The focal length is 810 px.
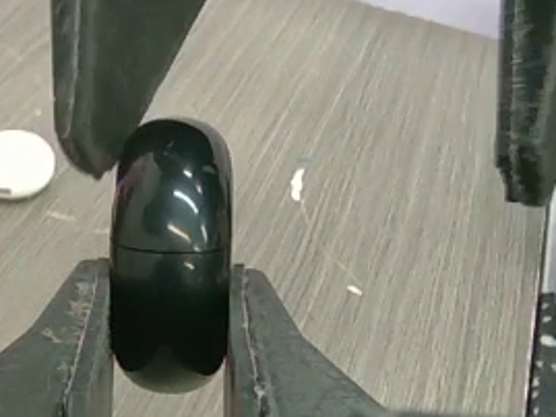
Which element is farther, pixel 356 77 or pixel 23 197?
pixel 356 77

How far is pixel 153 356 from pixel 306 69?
522 millimetres

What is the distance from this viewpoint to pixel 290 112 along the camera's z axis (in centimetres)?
58.1

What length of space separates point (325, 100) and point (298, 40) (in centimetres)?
8.7

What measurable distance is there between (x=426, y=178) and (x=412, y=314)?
4.99 inches

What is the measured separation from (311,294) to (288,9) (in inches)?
13.23

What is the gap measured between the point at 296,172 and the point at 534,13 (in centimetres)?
42.2

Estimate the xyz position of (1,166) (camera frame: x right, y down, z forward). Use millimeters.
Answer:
(-161, -25, 456)

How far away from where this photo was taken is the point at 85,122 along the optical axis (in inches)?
5.30

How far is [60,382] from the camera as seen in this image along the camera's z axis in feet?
0.289

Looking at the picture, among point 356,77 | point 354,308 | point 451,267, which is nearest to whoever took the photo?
point 354,308

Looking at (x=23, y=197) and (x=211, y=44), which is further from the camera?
(x=211, y=44)

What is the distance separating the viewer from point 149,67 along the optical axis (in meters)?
0.154

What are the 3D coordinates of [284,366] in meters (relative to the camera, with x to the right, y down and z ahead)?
(0.000, 0.019, 0.097)

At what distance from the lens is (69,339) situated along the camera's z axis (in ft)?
0.335

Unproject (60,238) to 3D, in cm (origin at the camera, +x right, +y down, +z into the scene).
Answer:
(-12.2, 1.7, 44.4)

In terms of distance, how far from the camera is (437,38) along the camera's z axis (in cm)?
70.5

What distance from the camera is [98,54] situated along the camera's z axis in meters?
0.136

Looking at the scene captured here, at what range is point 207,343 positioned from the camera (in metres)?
0.129

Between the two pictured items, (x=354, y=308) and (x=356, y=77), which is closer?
(x=354, y=308)

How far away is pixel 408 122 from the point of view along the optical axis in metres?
0.595

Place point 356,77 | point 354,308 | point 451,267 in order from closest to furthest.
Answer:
point 354,308 < point 451,267 < point 356,77

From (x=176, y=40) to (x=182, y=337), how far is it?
0.068 metres
